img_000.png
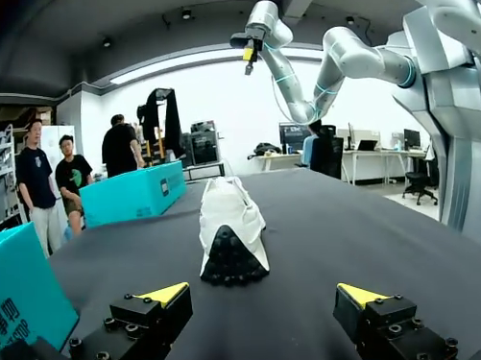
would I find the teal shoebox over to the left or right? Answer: left
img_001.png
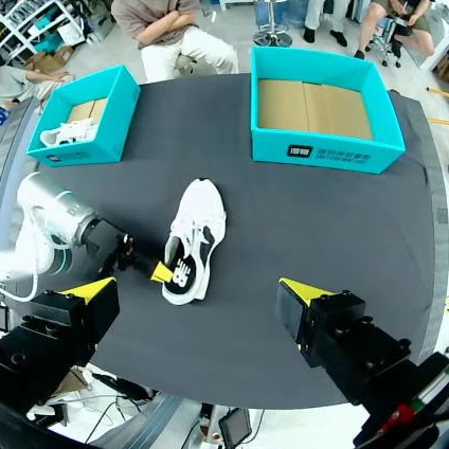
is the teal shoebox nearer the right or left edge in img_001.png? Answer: right
